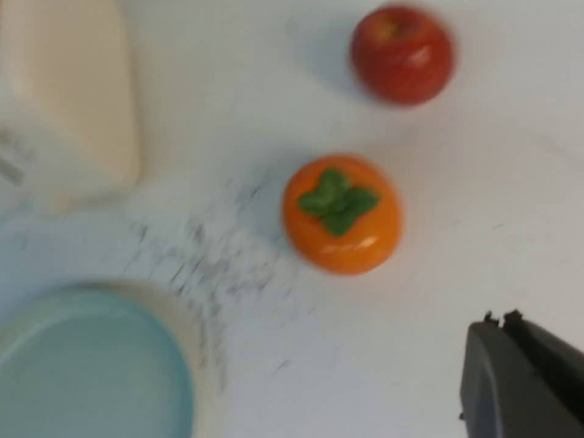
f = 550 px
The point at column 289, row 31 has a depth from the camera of 52.8 centimeters.
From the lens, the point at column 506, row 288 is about 37.4 centimeters away.
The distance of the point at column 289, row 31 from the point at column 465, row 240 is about 26.7 centimeters.
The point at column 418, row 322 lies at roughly 37.7 centimeters from the camera.
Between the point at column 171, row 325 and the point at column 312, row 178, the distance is 15.8 centimeters.
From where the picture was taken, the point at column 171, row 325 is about 41.8 centimeters away.
